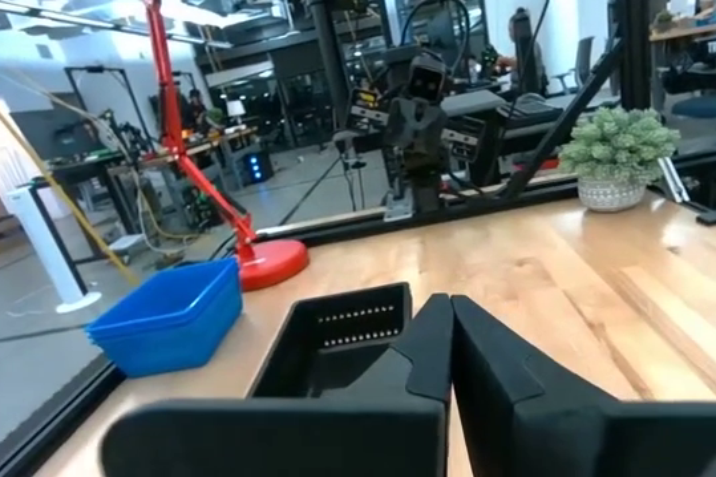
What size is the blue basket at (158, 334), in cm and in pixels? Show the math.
Actual size ≈ 16.3 cm
Edge pixels: (90, 334), (241, 307)
Size in pixels = √((241 − 90)² + (334 − 307)²) = 153 px
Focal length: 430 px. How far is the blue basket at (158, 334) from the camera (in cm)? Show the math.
Depth = focal length × actual size / size in pixels = 430 × 16.3 / 153 = 45.8 cm
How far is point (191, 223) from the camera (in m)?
4.41
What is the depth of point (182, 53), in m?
4.09
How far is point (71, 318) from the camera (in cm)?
293.1
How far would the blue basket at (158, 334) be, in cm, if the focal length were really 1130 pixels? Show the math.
Depth = focal length × actual size / size in pixels = 1130 × 16.3 / 153 = 120.4 cm
